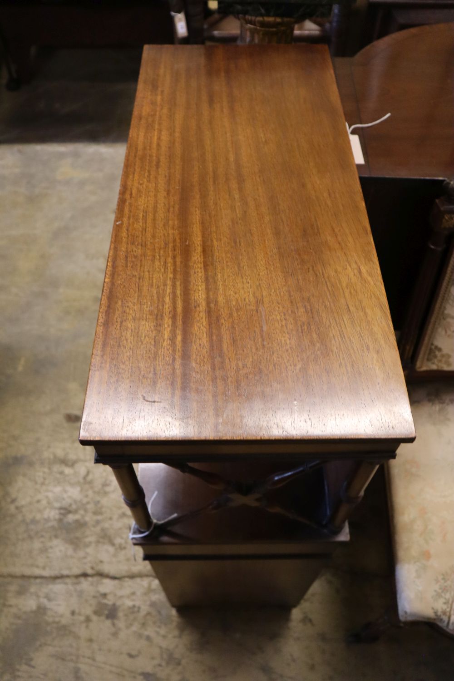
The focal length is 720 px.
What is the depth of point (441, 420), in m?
1.306
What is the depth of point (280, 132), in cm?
120.0
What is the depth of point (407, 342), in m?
1.266
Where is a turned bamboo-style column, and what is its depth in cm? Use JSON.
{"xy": [133, 495], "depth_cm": 103.1}
